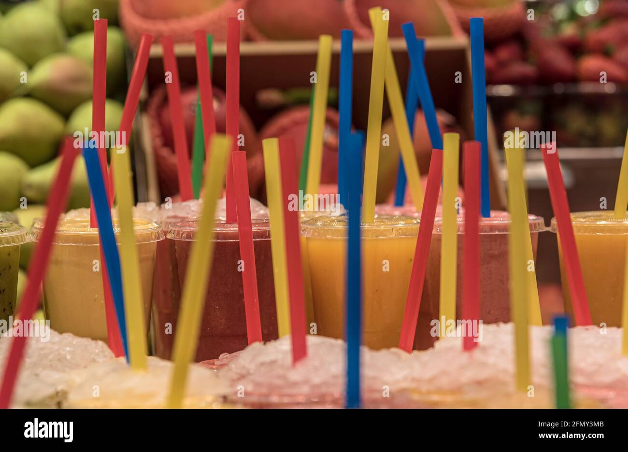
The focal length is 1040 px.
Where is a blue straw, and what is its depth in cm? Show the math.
Location: (353, 274)
Opposite edges: (353, 407), (357, 132)
Span in pixels = sqrt((357 - 353)^2 + (407 - 132)^2) = 275 px
True span ≈ 15.4 cm
Depth = focal length * true span / span in pixels = 1040 * 15.4 / 275 = 58.2 cm
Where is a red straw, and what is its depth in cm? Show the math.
Location: (292, 250)
Opposite edges: (286, 137), (297, 360)
Span in pixels = sqrt((297 - 286)^2 + (360 - 137)^2) = 223 px
True span ≈ 12.9 cm
Depth = focal length * true span / span in pixels = 1040 * 12.9 / 223 = 60.2 cm
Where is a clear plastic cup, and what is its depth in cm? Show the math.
Location: (228, 286)
Opposite edges: (220, 220), (236, 351)
Span in pixels = sqrt((236 - 220)^2 + (351 - 220)^2) = 132 px
True span ≈ 9.9 cm
Depth = focal length * true span / span in pixels = 1040 * 9.9 / 132 = 78.0 cm
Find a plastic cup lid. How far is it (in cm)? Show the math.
Location: (90, 233)
Opposite edges: (31, 232), (162, 231)
Span in pixels = sqrt((162 - 31)^2 + (232 - 231)^2) = 131 px
True span ≈ 9.7 cm
Depth = focal length * true span / span in pixels = 1040 * 9.7 / 131 = 77.0 cm
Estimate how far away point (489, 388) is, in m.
0.616
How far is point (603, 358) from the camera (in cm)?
63.0
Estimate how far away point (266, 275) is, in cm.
78.9
